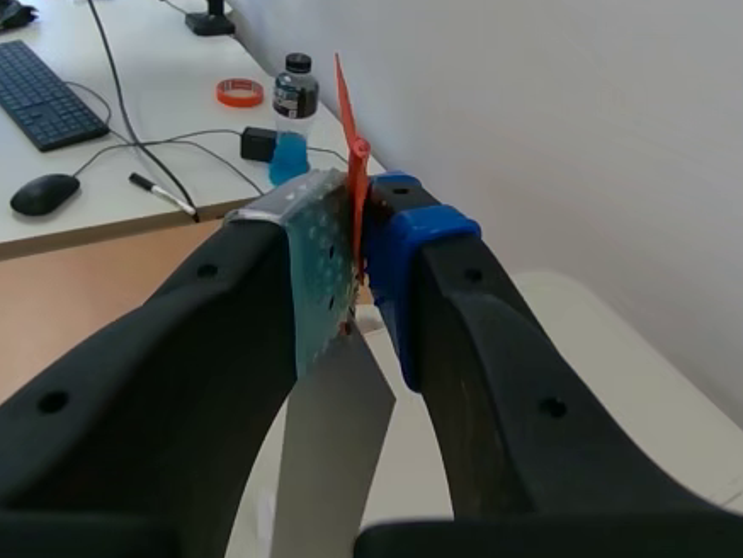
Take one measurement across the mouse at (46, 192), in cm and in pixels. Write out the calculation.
Actual size ~ 9.3 cm
Opposite edges: (18, 211), (72, 176)
Apparent size = sqrt((72 - 18)**2 + (211 - 176)**2) = 64 px
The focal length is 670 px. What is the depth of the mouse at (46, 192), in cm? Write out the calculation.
Distance = focal length * actual size / apparent size = 670 * 9.3 / 64 = 97.4 cm
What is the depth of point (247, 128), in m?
1.168
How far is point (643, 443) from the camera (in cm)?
53.3
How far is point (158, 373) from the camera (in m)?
0.072
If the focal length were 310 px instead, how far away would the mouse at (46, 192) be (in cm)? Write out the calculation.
Distance = focal length * actual size / apparent size = 310 * 9.3 / 64 = 45.0 cm
